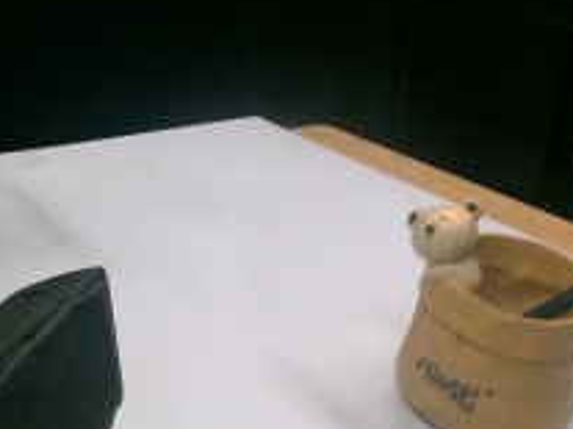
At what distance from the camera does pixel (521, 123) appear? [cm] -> 156.3 cm
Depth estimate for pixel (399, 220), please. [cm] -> 48.8 cm
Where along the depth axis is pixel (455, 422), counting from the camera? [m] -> 0.251 m
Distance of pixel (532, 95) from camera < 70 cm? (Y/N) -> N
